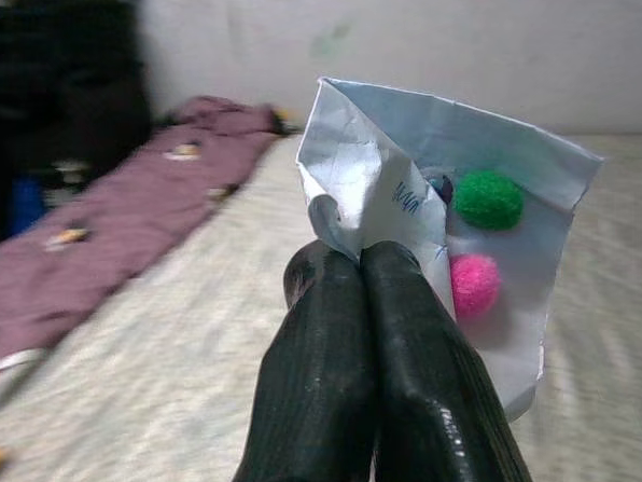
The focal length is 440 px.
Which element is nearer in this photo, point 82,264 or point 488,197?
point 488,197

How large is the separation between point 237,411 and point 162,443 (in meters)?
0.092

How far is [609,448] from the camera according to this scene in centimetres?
45.6

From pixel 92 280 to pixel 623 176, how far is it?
110.3 cm

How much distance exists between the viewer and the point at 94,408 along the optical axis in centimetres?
57.2

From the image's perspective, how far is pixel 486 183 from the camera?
0.132 m

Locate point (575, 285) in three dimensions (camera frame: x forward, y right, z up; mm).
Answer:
(676, 393, -68)

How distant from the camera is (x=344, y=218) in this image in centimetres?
9.6

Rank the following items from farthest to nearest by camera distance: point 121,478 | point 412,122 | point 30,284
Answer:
point 30,284, point 121,478, point 412,122

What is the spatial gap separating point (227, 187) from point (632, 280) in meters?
0.840

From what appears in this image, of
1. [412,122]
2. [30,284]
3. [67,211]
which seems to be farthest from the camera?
[67,211]

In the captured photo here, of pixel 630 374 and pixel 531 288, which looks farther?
pixel 630 374

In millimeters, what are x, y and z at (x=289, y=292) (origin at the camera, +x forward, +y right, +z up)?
(94, -7, -11)

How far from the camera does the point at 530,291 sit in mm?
140

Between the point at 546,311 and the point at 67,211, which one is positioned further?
the point at 67,211

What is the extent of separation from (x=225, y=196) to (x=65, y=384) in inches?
22.20

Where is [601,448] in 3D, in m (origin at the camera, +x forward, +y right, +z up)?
(0.457, 0.292, -0.215)

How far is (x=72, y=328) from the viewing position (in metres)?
0.706

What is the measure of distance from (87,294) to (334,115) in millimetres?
769

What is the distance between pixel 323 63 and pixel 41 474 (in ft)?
3.923

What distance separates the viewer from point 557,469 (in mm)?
442

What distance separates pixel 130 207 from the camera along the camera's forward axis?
103.4 centimetres

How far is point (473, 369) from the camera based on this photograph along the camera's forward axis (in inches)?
2.44
